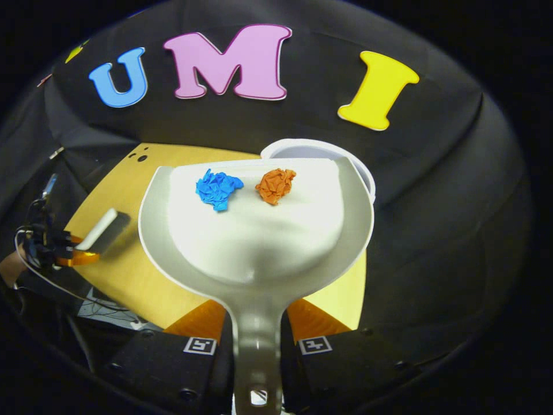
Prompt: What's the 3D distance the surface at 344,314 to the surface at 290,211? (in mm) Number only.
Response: 330

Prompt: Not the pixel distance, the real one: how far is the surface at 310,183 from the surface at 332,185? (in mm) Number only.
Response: 23

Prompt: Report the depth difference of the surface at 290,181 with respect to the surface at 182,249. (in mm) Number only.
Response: 35

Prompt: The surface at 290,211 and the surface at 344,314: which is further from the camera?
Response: surface at 344,314

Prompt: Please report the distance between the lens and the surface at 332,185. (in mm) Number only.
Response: 184

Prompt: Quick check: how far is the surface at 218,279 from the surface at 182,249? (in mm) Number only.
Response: 46

